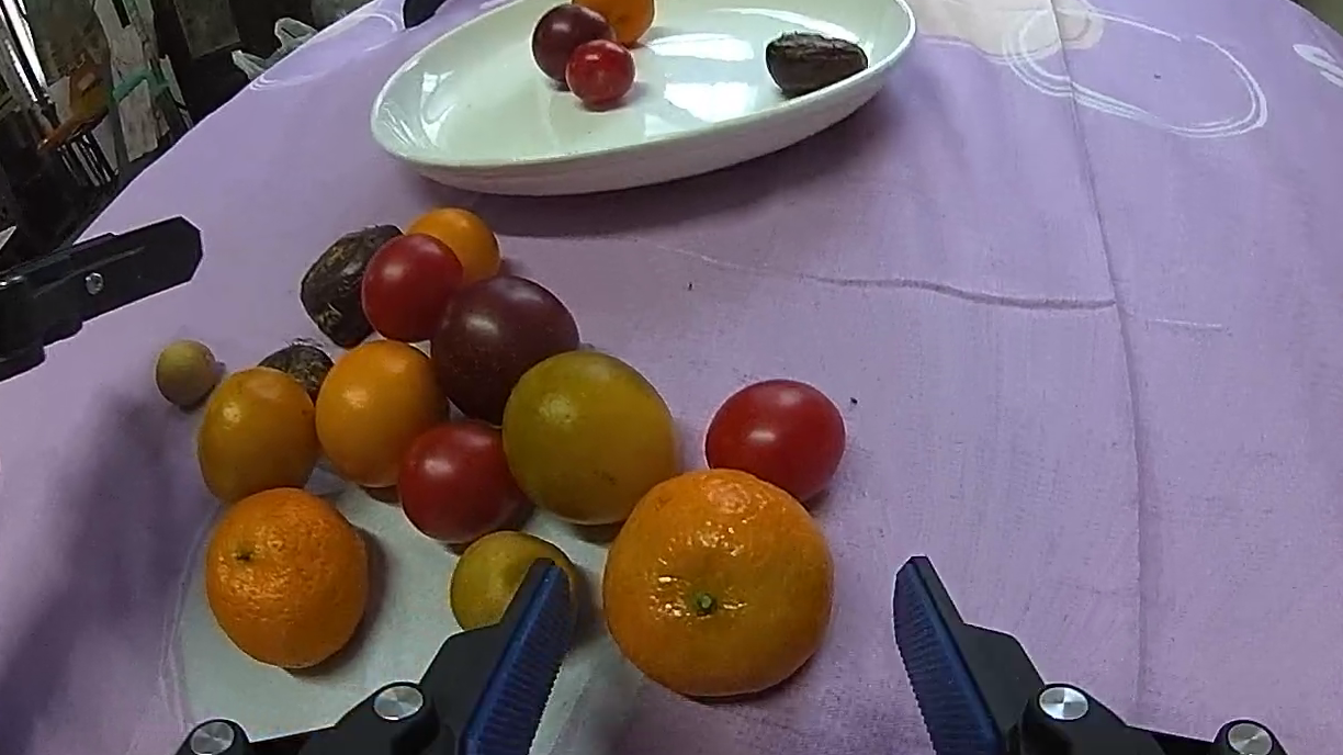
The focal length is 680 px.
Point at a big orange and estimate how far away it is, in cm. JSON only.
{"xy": [721, 571], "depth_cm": 11.2}
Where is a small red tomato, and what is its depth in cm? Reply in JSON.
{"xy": [782, 431], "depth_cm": 14.0}
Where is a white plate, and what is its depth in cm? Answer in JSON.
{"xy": [471, 110], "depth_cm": 30.2}
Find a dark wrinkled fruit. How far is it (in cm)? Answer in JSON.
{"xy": [800, 60], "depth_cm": 24.7}
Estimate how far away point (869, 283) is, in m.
0.199
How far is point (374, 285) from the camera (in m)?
0.164
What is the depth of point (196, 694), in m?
0.128
